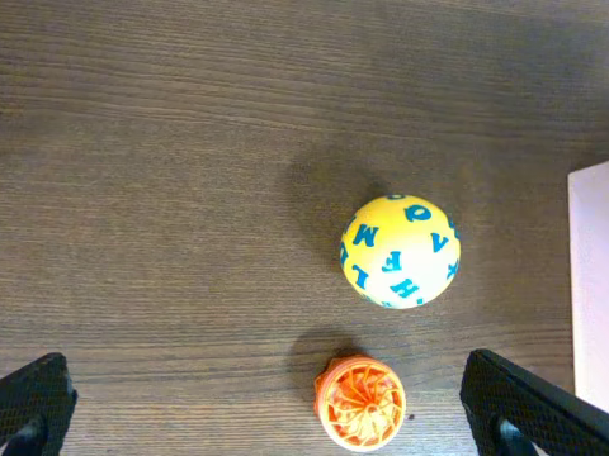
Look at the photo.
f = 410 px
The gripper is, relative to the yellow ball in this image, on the left.
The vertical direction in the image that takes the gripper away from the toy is up.
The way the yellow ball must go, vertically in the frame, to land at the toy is down.
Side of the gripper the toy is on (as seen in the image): right
